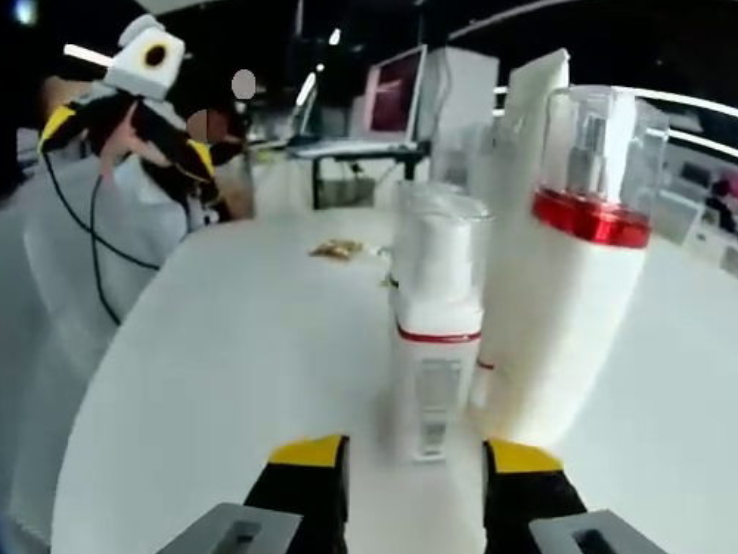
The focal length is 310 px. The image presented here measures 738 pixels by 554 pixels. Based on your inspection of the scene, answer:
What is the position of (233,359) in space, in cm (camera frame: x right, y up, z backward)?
(-9.9, -5.7, -20.7)

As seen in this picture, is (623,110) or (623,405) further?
(623,405)

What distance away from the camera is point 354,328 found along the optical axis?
24.3cm

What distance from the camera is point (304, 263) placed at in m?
0.365

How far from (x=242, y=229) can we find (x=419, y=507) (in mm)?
513

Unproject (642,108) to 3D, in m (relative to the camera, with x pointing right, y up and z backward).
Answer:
(0.078, 0.054, -0.056)

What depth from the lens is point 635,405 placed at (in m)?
0.141

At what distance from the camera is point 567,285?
8.3 centimetres

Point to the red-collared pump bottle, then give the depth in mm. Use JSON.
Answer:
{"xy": [573, 296], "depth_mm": 82}

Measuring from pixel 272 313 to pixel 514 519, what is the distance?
24.3 centimetres

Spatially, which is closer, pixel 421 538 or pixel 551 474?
pixel 551 474

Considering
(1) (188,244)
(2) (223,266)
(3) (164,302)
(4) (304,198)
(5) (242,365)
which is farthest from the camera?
(4) (304,198)

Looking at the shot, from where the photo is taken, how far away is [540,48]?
115.12 inches

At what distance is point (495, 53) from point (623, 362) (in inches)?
187.08

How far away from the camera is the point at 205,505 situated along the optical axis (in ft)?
0.343

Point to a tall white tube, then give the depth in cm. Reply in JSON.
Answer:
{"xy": [524, 118], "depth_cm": 10.7}

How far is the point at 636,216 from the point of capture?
70mm

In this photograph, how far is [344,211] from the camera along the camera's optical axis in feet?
2.014

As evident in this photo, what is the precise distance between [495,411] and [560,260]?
7.6cm

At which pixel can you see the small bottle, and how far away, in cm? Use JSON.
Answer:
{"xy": [436, 328], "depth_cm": 9.4}
